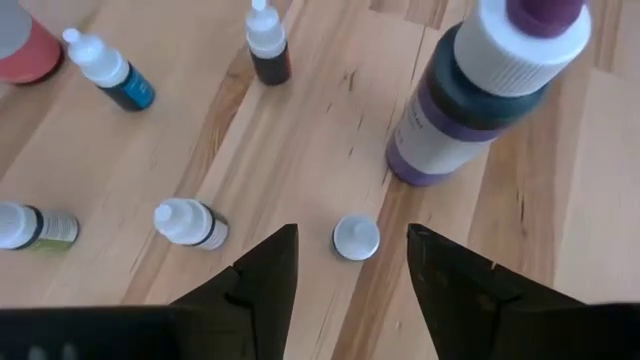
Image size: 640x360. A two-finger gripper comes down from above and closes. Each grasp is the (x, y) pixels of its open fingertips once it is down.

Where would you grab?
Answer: [[138, 219], [266, 233]]

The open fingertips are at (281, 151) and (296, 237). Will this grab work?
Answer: No

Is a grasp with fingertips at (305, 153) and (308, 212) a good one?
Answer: No

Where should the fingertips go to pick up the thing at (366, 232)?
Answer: [[323, 206], [382, 278]]

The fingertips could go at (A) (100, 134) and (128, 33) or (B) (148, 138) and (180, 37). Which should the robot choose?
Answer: A

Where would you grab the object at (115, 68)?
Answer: [[87, 109], [154, 55]]

